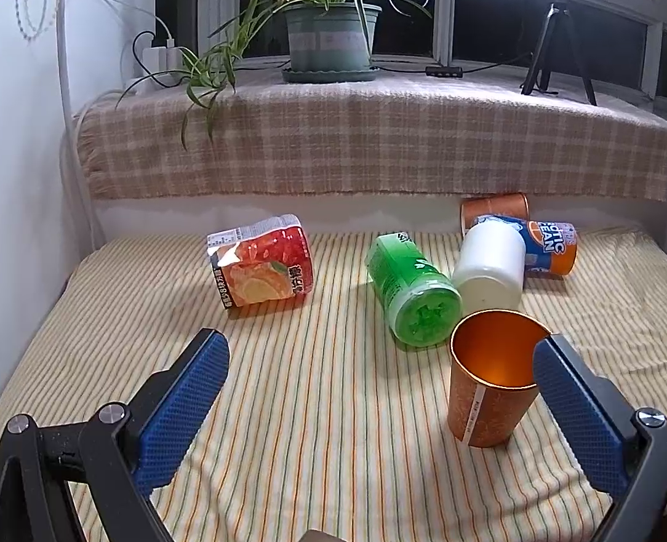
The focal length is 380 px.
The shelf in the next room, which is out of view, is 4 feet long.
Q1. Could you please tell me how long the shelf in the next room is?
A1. The shelf in the next room is 4 feet long.

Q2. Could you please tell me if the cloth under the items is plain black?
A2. No, the cloth is light-coloured with stripes.

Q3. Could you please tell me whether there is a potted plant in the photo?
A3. Yes, there is a potted plant near the window.

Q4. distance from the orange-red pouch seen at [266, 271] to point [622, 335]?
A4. The distance is about 15.1 inches.

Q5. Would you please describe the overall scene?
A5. Several packages and containers, including a green container, a white one and copper-coloured cups, rest on a striped cloth. Behind them is a ledge covered with a checked cloth, where a plant and a small black tripod stand by a window. Two gripper fingers with blue pads reach in from the lower corners.

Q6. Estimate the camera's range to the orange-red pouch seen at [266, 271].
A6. I'd estimate 14.2 inches.

